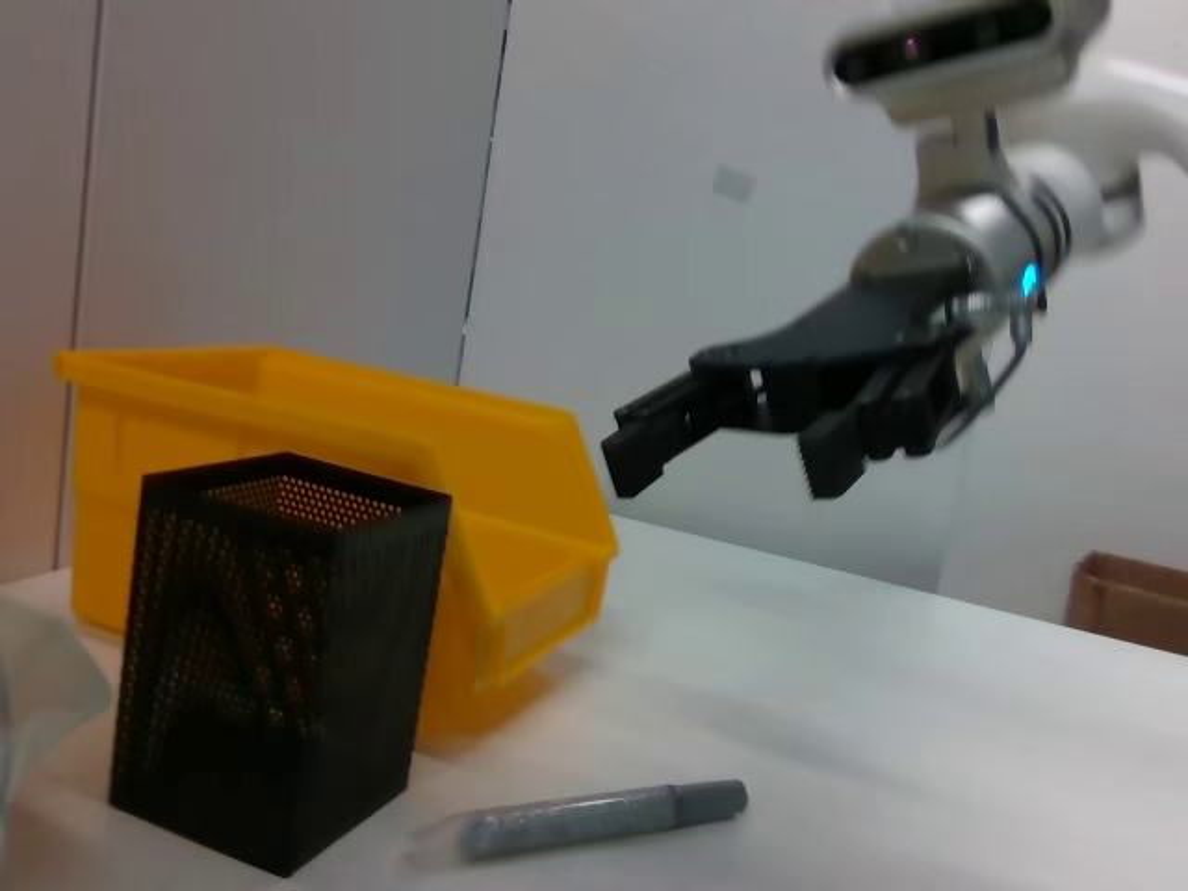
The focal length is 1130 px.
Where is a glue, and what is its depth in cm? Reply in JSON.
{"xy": [583, 817], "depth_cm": 38.8}
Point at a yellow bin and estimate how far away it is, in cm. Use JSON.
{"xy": [372, 427], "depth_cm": 42.9}
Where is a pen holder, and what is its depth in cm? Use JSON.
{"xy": [279, 648], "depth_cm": 33.6}
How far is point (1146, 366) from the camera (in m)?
2.55
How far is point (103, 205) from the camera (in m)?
0.56
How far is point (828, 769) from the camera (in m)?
0.49
